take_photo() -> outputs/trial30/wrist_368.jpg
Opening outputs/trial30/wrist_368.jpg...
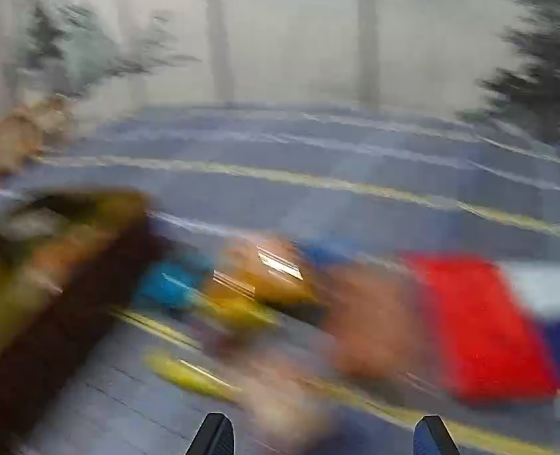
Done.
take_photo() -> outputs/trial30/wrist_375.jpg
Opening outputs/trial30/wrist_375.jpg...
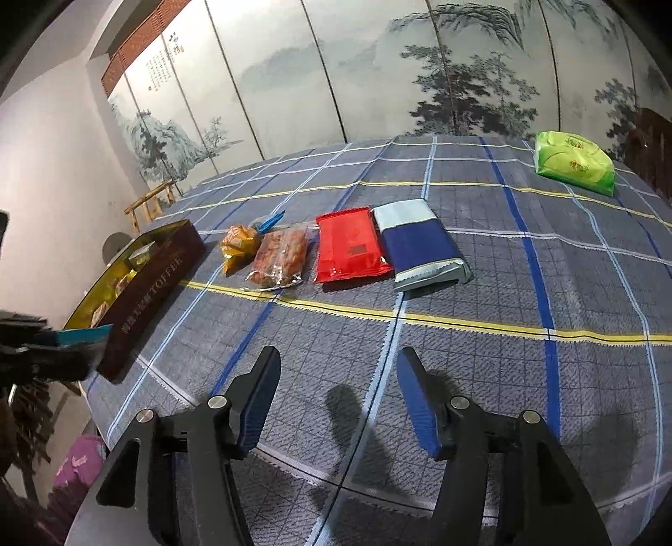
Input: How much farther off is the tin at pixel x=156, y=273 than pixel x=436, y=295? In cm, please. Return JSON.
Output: {"estimate_cm": 8.3}
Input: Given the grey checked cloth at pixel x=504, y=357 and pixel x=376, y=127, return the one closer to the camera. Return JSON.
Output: {"estimate": "grey checked cloth at pixel x=504, y=357"}
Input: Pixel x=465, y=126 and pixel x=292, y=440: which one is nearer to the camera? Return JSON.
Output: {"estimate": "pixel x=292, y=440"}
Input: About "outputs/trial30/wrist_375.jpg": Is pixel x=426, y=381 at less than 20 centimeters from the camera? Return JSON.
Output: {"estimate": true}
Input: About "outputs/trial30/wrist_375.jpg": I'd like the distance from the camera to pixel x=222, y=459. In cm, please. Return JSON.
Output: {"estimate_cm": 5.0}
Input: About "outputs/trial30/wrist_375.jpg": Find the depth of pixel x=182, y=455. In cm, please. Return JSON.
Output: {"estimate_cm": 12.4}
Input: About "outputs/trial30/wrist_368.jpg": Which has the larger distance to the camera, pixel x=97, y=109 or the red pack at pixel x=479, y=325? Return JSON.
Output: {"estimate": "pixel x=97, y=109"}
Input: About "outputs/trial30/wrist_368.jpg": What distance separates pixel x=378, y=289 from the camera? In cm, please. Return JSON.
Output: {"estimate_cm": 21.6}
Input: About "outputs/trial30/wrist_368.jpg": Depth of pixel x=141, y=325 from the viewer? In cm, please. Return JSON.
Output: {"estimate_cm": 24.1}
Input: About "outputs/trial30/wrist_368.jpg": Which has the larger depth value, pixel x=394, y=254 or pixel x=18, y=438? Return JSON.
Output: {"estimate": "pixel x=394, y=254"}
